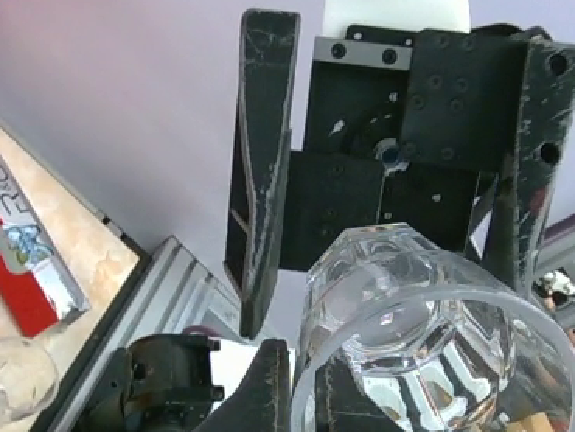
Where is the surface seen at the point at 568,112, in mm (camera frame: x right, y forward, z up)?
(97, 210, 35)

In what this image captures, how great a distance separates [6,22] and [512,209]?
665 millimetres

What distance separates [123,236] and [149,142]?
12.6cm

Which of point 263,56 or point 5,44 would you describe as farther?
point 5,44

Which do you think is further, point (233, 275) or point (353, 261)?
point (233, 275)

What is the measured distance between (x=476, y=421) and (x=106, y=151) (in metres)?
0.689

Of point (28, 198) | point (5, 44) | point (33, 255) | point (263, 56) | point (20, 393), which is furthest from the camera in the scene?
point (5, 44)

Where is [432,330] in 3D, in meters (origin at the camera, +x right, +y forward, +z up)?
(0.039, 0.160, -0.031)

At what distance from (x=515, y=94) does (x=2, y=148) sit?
0.599 metres

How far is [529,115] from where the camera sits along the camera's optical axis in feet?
0.692

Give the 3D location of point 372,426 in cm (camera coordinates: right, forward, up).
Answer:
(1.3, 8.8, -3.1)

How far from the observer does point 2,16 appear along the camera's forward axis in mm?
696

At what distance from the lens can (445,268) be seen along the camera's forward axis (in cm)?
14.3

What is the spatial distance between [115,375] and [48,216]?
0.194m

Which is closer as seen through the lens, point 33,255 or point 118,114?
point 33,255

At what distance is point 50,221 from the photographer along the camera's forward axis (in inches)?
26.42

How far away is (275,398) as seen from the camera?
0.100 m

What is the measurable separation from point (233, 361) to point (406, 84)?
33.3 centimetres

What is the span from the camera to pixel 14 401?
50.7 centimetres

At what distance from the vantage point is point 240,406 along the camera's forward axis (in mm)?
97

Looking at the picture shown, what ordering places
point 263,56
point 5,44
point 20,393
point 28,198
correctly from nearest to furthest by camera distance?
point 263,56 → point 20,393 → point 28,198 → point 5,44

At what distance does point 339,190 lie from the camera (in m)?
0.244

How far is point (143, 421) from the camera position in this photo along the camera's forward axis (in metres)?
0.473
